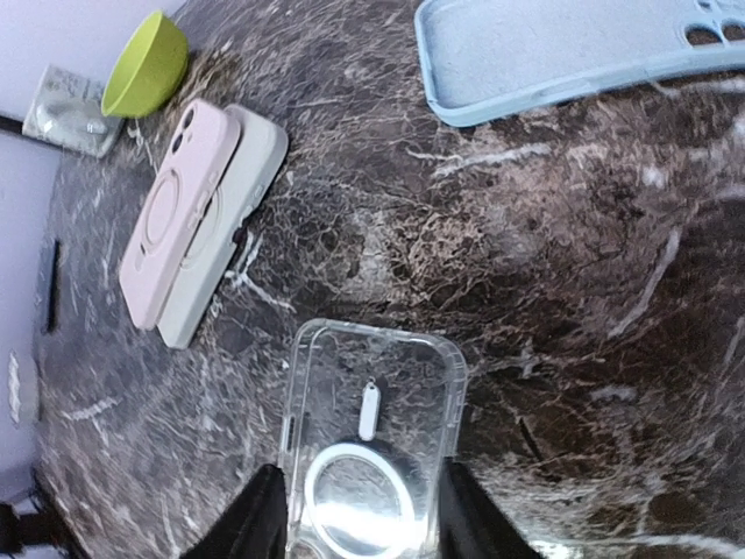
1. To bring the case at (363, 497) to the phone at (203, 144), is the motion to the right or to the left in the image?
left
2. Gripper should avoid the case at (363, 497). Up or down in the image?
up
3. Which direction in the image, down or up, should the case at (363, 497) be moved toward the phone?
up
